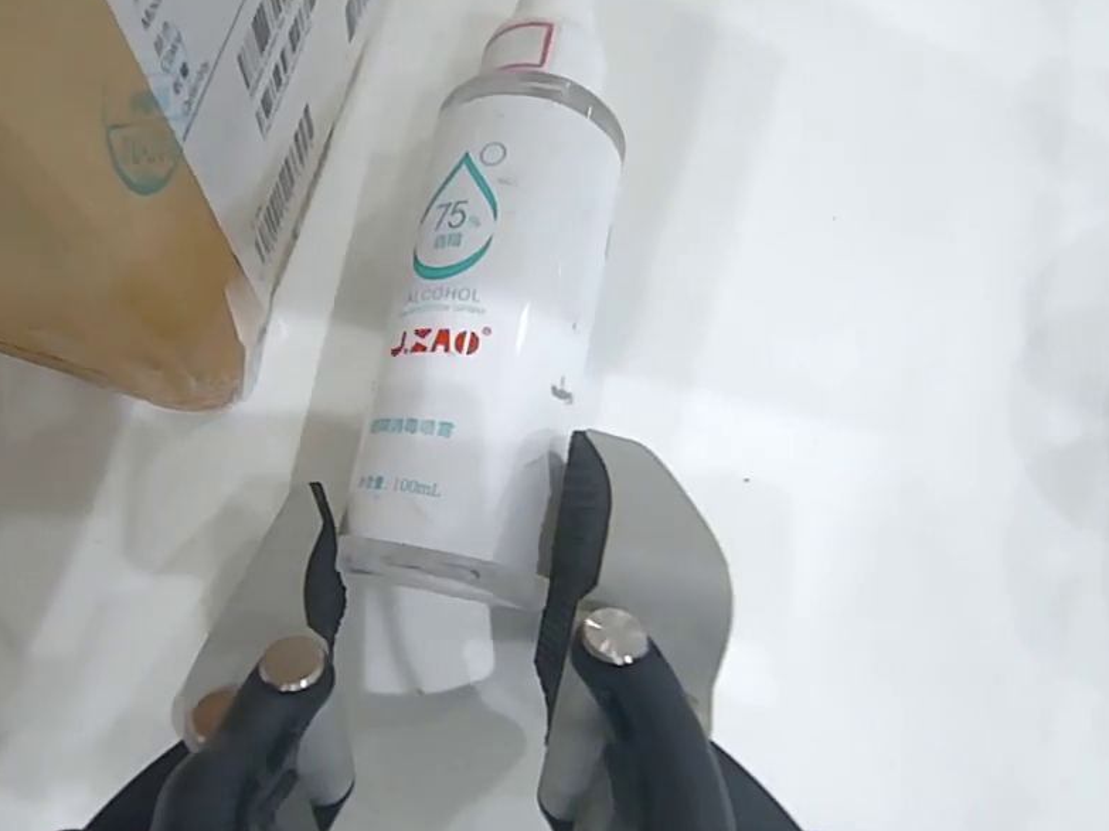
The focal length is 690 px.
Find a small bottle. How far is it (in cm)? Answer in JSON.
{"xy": [470, 425], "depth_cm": 11.0}
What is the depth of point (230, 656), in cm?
9.0
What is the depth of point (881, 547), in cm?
15.7
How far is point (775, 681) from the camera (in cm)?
14.9
